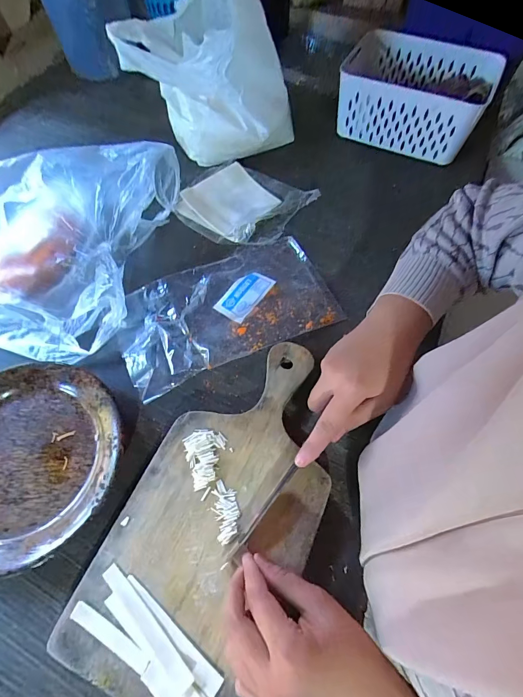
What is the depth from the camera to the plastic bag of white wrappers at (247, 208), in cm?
49.6
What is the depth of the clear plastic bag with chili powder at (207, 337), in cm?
41.7
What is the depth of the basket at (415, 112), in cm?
55.3
